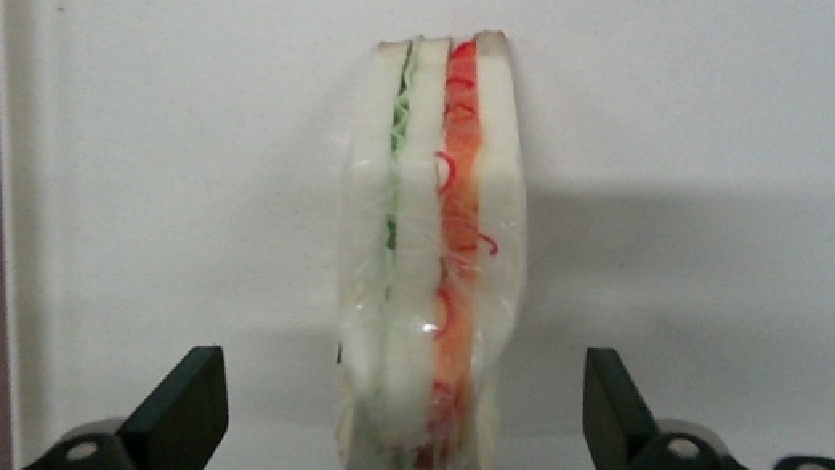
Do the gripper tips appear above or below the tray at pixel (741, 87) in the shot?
below
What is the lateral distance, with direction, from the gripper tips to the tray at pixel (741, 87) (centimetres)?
11.6 centimeters to the right
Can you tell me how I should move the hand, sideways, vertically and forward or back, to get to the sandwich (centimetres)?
0.5 centimeters to the right, 2.2 centimeters up and 0.1 centimeters back
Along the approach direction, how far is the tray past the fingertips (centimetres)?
7.4 centimeters
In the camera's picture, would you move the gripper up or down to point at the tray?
up
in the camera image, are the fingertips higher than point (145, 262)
no
